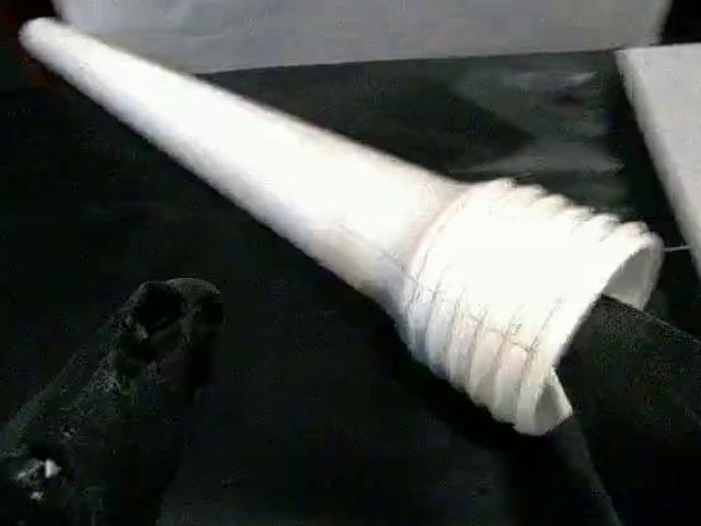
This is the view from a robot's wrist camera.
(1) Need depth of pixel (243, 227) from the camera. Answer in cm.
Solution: Around 20.9 cm.
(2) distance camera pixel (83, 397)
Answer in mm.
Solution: Estimated at 63 mm.
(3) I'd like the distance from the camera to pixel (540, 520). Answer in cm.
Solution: 11.9 cm or so.
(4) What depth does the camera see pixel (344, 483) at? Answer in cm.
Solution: Roughly 13.0 cm from the viewpoint.
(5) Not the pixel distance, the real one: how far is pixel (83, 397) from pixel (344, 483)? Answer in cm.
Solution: Roughly 8.4 cm in a straight line.
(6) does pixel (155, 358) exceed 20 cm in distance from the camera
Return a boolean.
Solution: False
